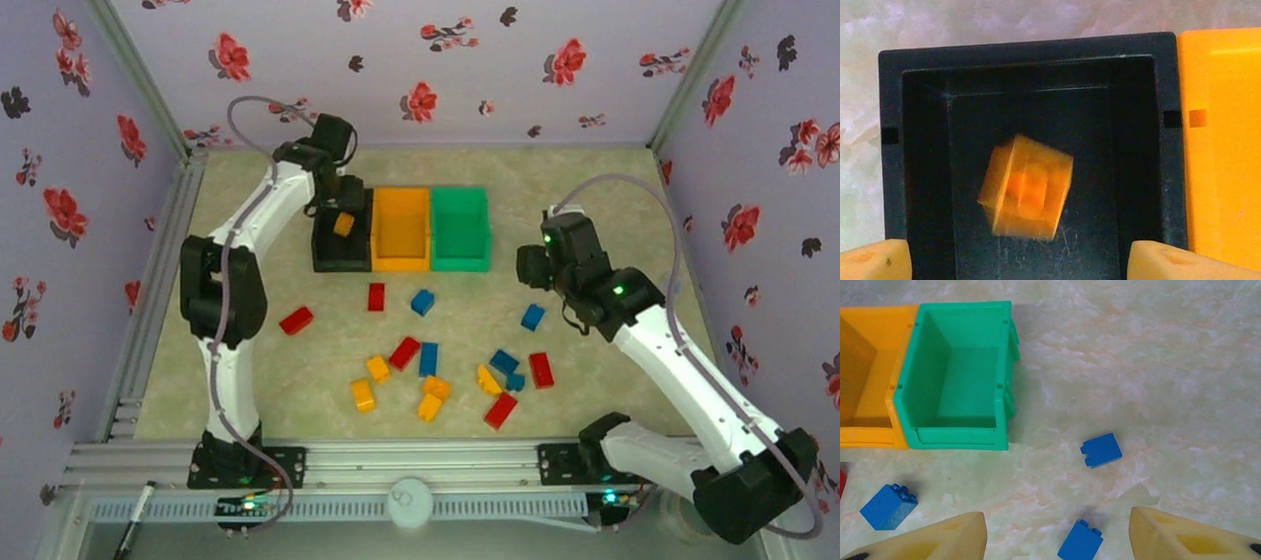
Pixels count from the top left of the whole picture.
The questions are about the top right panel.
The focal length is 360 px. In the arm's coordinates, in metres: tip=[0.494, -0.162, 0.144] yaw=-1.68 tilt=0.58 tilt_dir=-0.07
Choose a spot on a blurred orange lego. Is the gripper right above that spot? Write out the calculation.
Blurred orange lego: pixel (1026, 186)
Going straight down, the gripper lands at: (1023, 194)
Gap right in the picture ≈ 0.002 m
Gap up in the picture ≈ 0.004 m
Picture right, in the arm's axes = (cos(yaw), sin(yaw)) = (cos(-1.68), sin(-1.68)) = (-0.109, -0.994)
Picture up, in the arm's axes = (-sin(yaw), cos(yaw)) = (0.994, -0.109)
Move = gap right × picture right + gap up × picture up = 0.002 × (-0.109, -0.994) + 0.004 × (0.994, -0.109) = (0.004, -0.002) m
Target = tip + move = (0.494, -0.162) + (0.004, -0.002) = (0.498, -0.164) m
Distance to move = √(0.004² + (-0.002)²) = 0.004 m
Lined up (within 0.02 m)? 0.004 < 0.02, so yes
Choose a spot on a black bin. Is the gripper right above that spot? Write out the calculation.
Black bin: pixel (918, 178)
Going straight down, the gripper lands at: (1023, 194)
Gap right in the picture ≈ -0.046 m
Gap up in the picture ≈ 0.009 m
Picture right, in the arm's axes = (cos(yaw), sin(yaw)) = (cos(-1.68), sin(-1.68)) = (-0.109, -0.994)
Picture up, in the arm's axes = (-sin(yaw), cos(yaw)) = (0.994, -0.109)
Move = gap right × picture right + gap up × picture up = -0.046 × (-0.109, -0.994) + 0.009 × (0.994, -0.109) = (0.014, 0.045) m
Target = tip + move = (0.494, -0.162) + (0.014, 0.045) = (0.508, -0.117) m
Distance to move = √(0.014² + 0.045²) = 0.047 m
Lined up (within 0.02 m)? 0.047 ≥ 0.02, so no
